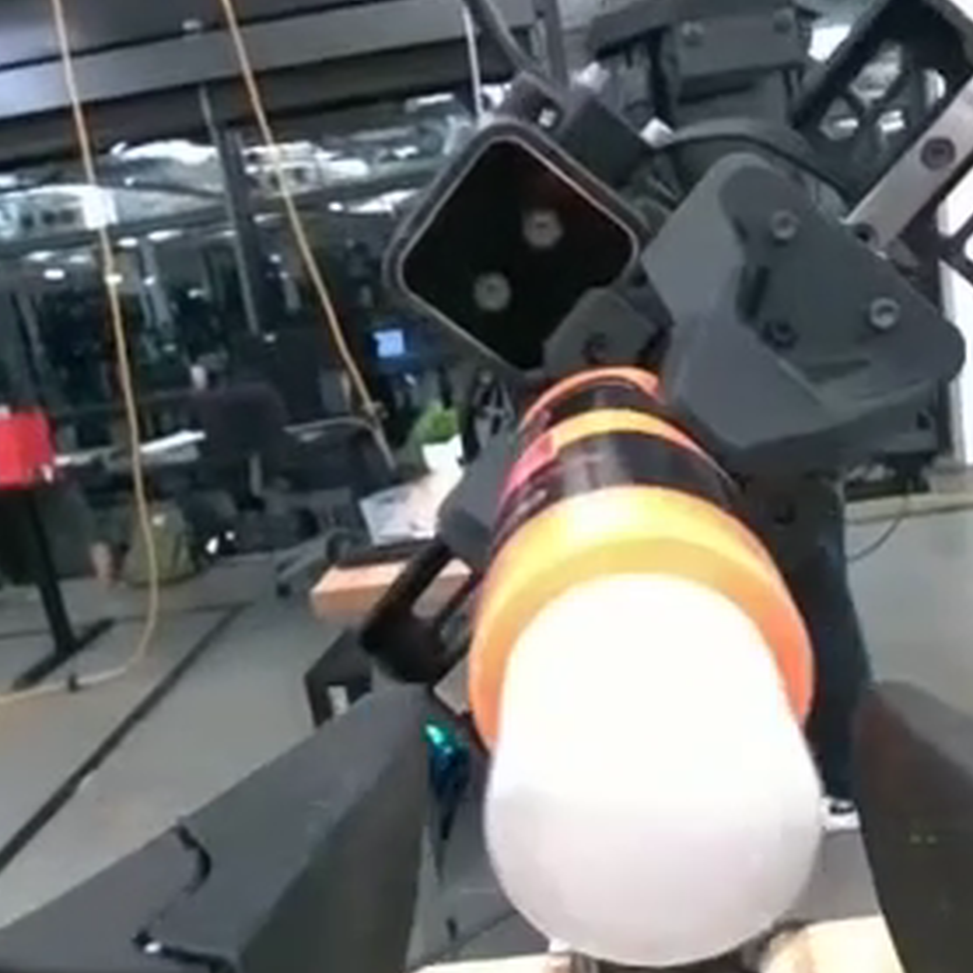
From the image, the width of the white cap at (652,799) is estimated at 2.7 cm.
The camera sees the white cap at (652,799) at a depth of 9.1 cm.
